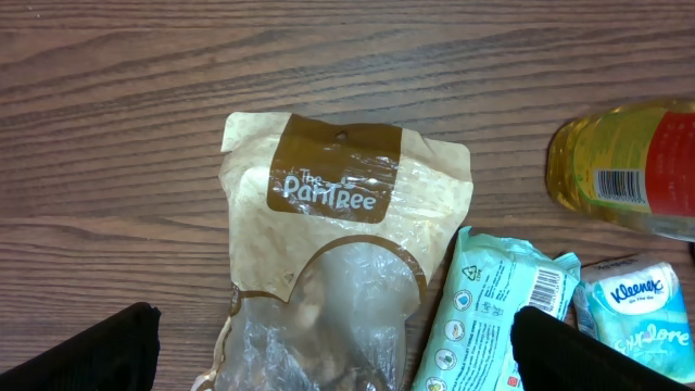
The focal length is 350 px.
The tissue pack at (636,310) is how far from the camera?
About 20.4 cm.
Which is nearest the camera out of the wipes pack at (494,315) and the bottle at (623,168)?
The closer one is the bottle.
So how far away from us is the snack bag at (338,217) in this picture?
Its depth is about 20.5 cm.
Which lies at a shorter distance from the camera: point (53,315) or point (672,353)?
That would be point (672,353).
